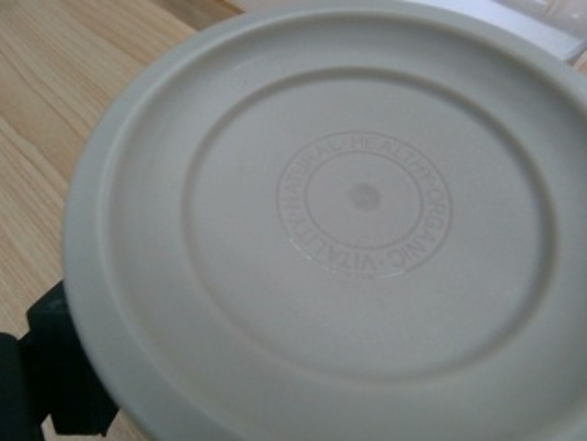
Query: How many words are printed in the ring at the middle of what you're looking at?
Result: There are four words in the ring.
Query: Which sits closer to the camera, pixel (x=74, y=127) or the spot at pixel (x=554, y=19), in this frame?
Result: Pixel (x=74, y=127).
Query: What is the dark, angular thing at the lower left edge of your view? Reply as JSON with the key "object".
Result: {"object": "gripper finger"}
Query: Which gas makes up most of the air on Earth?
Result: Nitrogen
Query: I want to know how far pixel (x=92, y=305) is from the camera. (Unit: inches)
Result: Around 2.4 inches.
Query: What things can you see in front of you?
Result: I can see a round, pale grey plastic item with ring-shaped lettering, part of a dark gripper, a light wood-grain surface, and something whitish at the top right.
